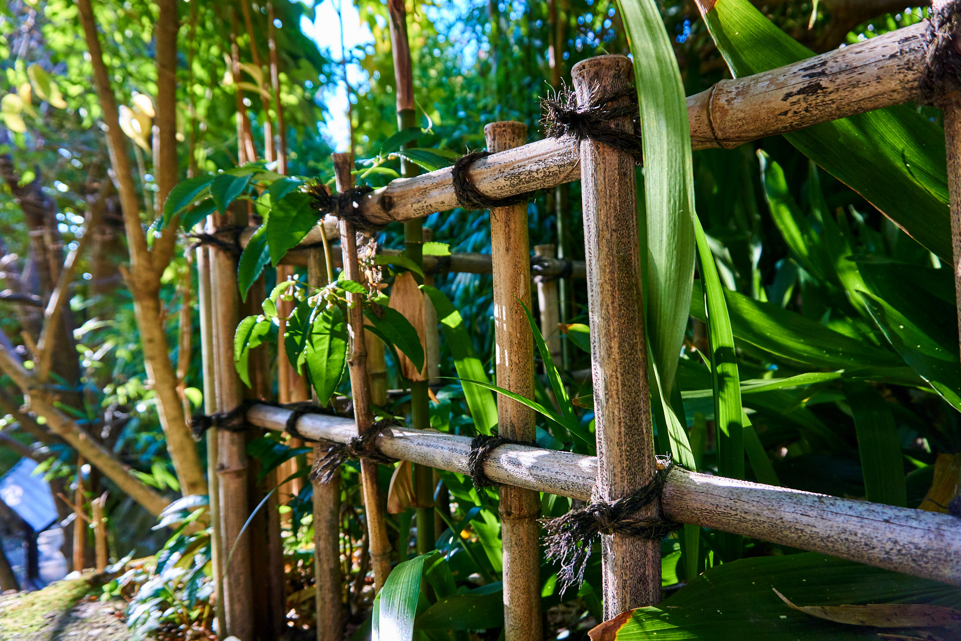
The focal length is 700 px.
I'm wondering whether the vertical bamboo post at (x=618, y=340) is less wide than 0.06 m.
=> yep
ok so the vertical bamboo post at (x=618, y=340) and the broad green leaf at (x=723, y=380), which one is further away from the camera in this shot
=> The farther one is the broad green leaf.
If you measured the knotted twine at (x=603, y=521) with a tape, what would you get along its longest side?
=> 0.134 m or so.
